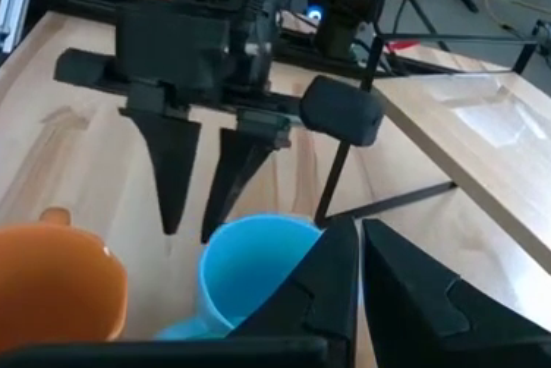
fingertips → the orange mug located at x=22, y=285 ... 21.3 cm
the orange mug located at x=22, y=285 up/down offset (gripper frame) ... down: 8.9 cm
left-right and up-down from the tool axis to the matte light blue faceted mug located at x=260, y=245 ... left: 4.8 cm and down: 9.0 cm
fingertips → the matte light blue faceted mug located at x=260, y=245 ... 17.8 cm
